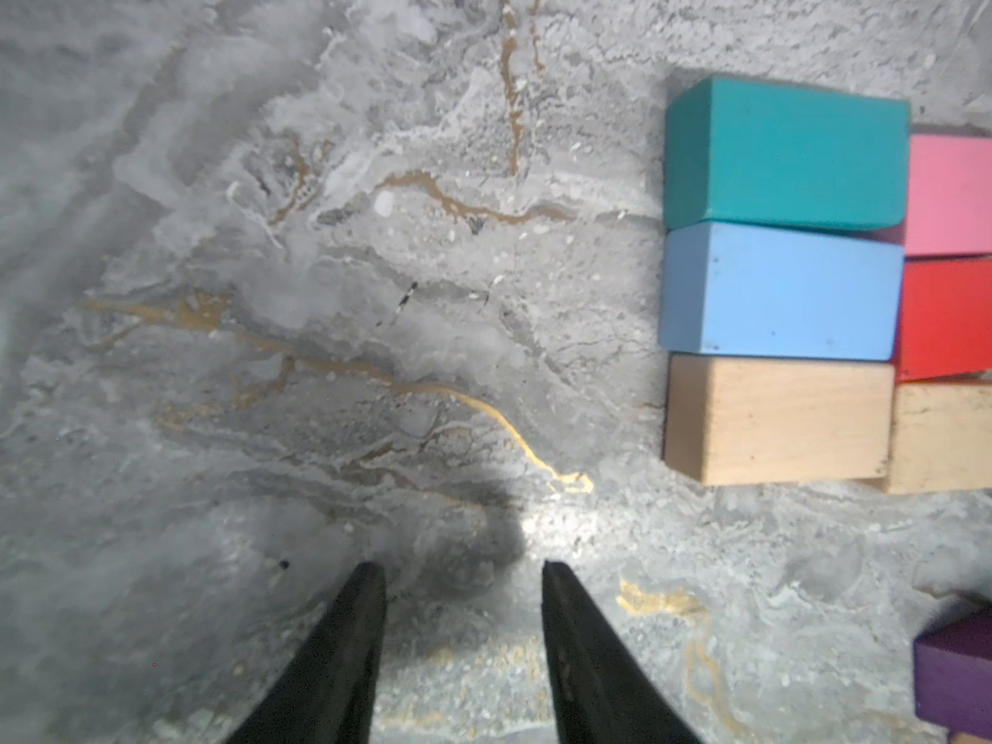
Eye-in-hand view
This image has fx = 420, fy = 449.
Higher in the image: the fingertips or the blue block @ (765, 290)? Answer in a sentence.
The blue block @ (765, 290) is higher in the image.

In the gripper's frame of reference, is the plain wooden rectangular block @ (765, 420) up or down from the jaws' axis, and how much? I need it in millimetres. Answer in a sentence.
For the arm to point straight at the plain wooden rectangular block @ (765, 420), its up/down shift in the tool frame is 28 millimeters up.

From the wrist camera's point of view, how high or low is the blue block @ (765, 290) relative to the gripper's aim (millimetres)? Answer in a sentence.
Shift 56 millimeters up to line up.

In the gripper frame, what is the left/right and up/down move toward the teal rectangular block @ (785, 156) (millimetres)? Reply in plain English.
75 millimeters to the right and 82 millimeters up, then it's aligned.

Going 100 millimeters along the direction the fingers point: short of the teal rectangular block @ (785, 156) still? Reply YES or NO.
NO

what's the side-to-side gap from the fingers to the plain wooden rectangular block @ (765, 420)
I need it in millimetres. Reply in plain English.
For the plain wooden rectangular block @ (765, 420): 73 millimeters to the right.

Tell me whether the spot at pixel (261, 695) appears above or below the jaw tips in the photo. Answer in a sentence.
In the photo, the spot at pixel (261, 695) is below the jaw tips.

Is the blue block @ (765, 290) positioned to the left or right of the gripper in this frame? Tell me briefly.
Easy: right.

